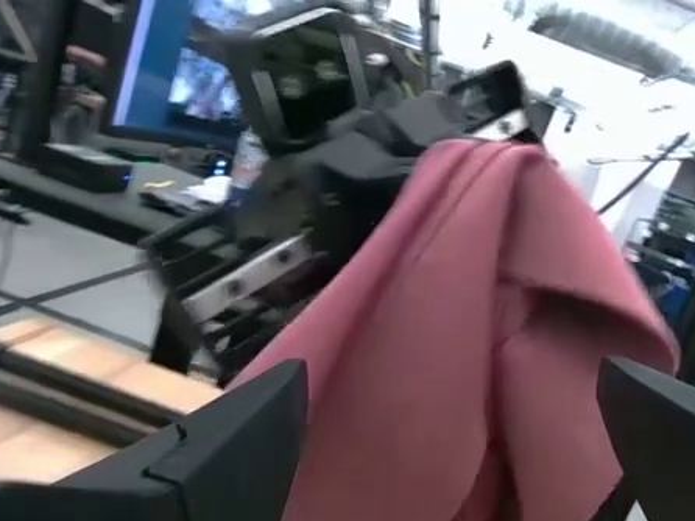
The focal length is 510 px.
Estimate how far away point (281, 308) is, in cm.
18.8
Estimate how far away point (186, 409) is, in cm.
61.2
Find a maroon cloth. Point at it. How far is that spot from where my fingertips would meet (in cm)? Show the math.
Where the fingertips would meet: at (450, 374), depth: about 11.0 cm
Maroon cloth: at (463, 326), depth: about 12.8 cm
Forward = object depth - fingertip depth = 12.8 - 11.0 = 1.8 cm
Right of the fingertips: about 0.5 cm
Down from the fingertips: about -0.9 cm
Distance = sqrt(forward^2 + right^2 + down^2) = sqrt(1.8^2 + 0.5^2 + (-0.9)^2) = 2.1 cm
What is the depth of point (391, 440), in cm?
12.9
